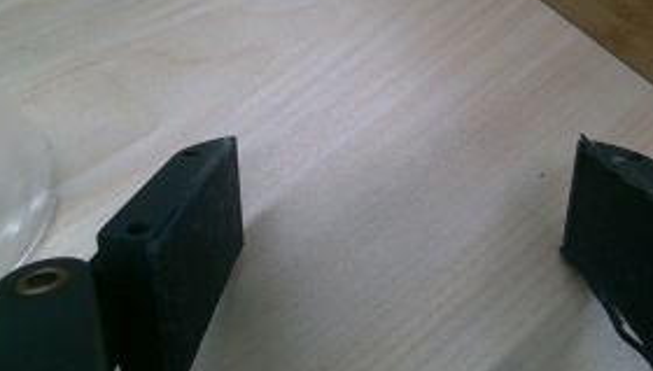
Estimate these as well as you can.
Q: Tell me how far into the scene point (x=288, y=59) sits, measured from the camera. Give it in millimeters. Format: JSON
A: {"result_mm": 129}
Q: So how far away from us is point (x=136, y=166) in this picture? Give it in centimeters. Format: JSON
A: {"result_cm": 12}
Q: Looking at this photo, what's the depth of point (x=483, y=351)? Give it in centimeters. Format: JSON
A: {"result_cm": 10}
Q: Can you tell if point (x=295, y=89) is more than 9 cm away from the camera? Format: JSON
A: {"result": true}
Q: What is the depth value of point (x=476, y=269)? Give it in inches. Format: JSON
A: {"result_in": 4}
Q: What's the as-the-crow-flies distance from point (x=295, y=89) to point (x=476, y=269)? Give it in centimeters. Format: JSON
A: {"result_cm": 6}
